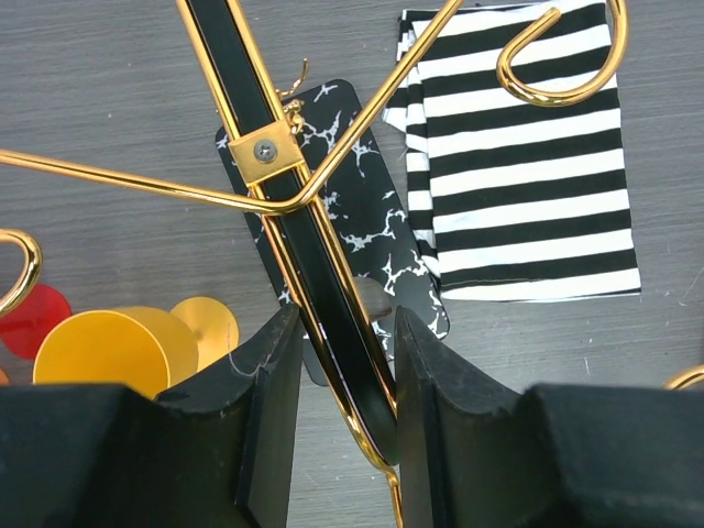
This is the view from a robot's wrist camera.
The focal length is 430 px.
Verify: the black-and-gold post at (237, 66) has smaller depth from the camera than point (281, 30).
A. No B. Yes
B
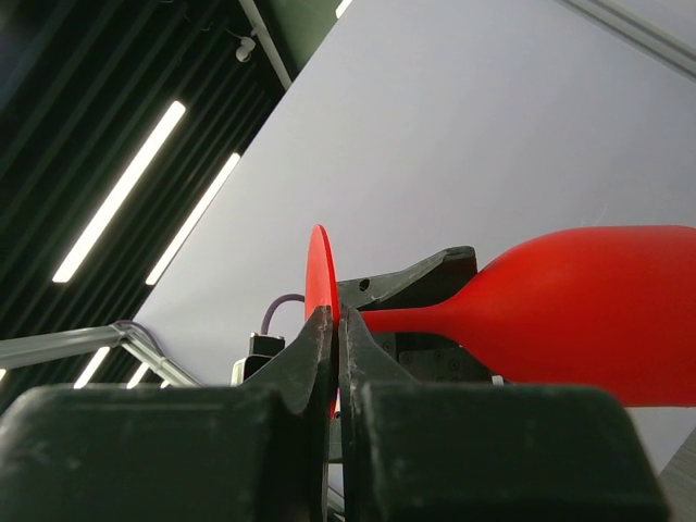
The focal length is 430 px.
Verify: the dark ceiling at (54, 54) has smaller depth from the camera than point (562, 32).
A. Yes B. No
B
